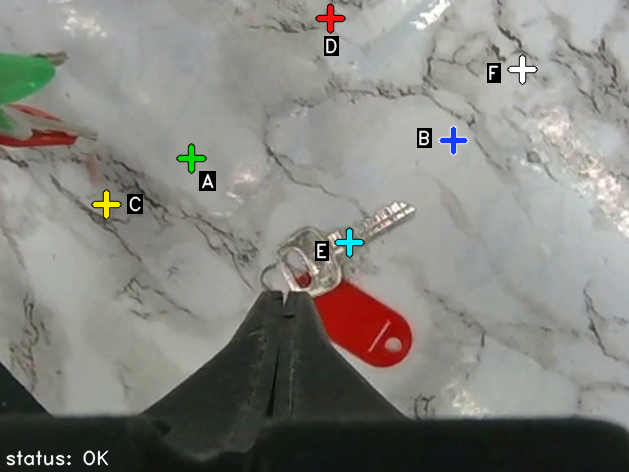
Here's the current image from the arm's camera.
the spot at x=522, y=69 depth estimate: 0.22 metres
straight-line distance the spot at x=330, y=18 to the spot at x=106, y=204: 0.11 metres
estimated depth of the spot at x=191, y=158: 0.24 metres
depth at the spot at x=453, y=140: 0.22 metres
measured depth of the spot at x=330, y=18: 0.22 metres
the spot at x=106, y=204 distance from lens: 0.25 metres
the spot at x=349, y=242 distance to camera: 0.24 metres
